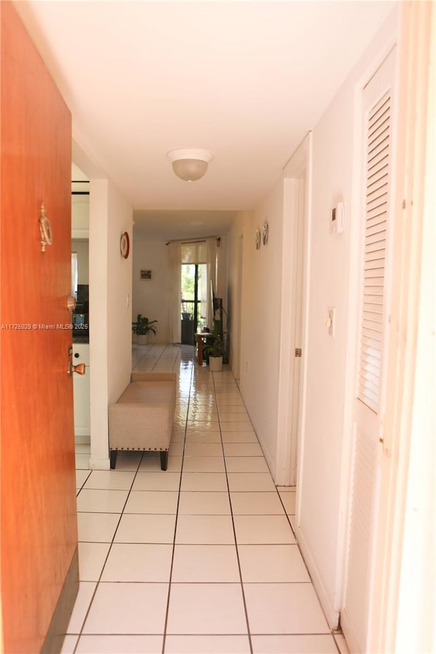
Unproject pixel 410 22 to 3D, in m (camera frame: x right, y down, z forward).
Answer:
(0.40, -0.64, 0.92)

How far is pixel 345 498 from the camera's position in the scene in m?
1.70

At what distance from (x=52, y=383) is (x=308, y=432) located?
1.31 metres

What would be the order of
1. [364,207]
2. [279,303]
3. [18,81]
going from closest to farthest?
[18,81] < [364,207] < [279,303]

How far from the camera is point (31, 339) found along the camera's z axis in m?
1.34

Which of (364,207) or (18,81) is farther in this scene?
(364,207)

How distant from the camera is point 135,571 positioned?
2104 millimetres

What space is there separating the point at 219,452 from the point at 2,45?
3.17 m

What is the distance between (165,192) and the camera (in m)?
3.62

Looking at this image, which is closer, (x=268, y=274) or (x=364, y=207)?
(x=364, y=207)

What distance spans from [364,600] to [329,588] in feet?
1.14

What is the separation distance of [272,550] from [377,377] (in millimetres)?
1348

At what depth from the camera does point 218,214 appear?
668 centimetres

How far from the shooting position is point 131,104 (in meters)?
1.89

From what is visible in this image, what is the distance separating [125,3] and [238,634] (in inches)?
87.1

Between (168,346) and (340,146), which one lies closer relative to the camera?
(340,146)

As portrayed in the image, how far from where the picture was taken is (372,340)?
1496mm

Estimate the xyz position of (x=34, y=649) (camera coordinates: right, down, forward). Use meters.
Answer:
(-0.57, 1.00, 1.36)

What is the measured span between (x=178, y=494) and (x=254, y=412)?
156cm

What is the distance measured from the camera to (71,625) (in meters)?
1.75

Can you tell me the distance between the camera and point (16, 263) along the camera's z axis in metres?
1.19

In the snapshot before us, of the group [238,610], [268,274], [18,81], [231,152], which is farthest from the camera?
[268,274]

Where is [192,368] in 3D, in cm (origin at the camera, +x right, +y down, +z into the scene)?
(-43, 70, 734)
